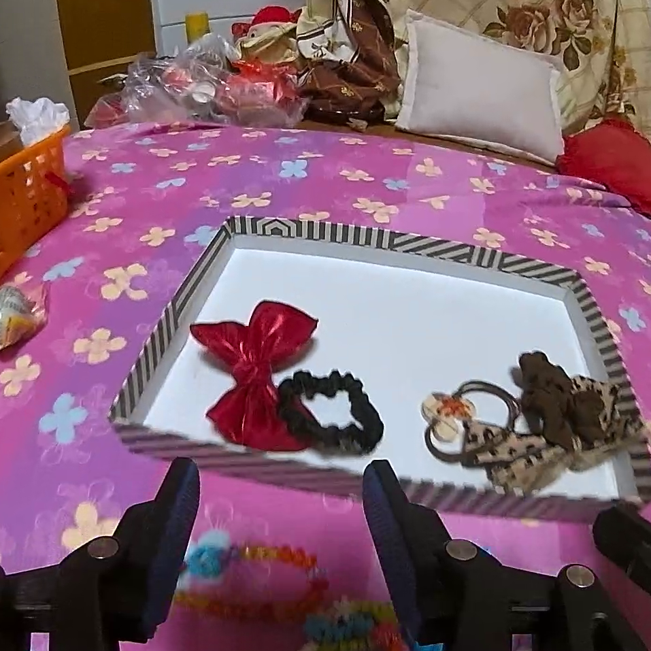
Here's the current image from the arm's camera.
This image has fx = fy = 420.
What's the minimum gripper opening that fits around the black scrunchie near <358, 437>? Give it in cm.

5.9 cm.

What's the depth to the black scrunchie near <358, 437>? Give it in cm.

22.8 cm.

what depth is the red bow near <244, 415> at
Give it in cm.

24.1 cm.

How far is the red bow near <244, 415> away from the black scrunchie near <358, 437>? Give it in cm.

6.6 cm.

